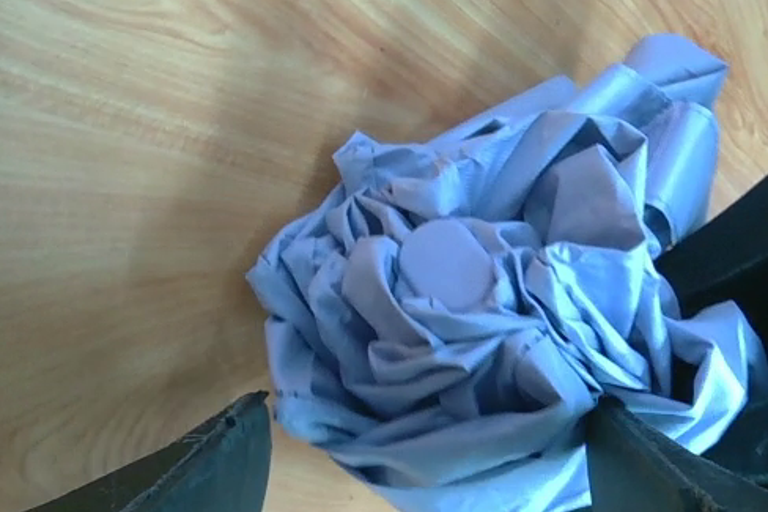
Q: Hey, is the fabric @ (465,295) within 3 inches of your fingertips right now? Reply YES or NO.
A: YES
